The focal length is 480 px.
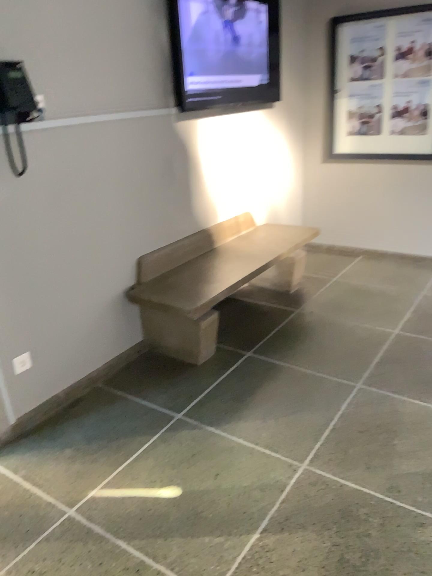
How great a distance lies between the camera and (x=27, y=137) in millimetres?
2182

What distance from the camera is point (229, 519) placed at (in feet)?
5.98

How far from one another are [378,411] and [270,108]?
104 inches

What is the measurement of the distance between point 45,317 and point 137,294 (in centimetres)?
55

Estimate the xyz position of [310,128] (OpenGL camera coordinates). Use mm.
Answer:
(840, 1419, -4324)

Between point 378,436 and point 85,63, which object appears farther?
point 85,63

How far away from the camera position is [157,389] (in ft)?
8.73

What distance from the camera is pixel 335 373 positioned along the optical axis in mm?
2705

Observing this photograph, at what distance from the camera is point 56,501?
1959mm

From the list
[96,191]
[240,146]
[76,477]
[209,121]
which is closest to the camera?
[76,477]

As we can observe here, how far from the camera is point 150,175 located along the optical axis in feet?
9.57

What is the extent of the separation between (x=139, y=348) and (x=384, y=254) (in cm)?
252

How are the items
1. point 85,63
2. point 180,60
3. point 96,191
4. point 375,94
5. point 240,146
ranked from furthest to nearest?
point 375,94
point 240,146
point 180,60
point 96,191
point 85,63

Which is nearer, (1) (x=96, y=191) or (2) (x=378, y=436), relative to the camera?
(2) (x=378, y=436)

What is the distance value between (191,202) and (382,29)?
2.09m

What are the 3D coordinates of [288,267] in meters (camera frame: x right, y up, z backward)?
(0.56, 0.15, -3.76)

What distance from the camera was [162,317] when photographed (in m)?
2.81

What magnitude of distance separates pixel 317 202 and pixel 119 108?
2455 mm

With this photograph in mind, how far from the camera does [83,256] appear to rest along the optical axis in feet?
8.45

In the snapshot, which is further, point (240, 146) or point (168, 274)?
point (240, 146)

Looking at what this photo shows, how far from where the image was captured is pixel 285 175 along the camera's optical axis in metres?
4.38

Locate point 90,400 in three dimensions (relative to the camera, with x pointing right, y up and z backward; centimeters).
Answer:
(-69, -62, -262)

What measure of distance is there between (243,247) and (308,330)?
75 cm
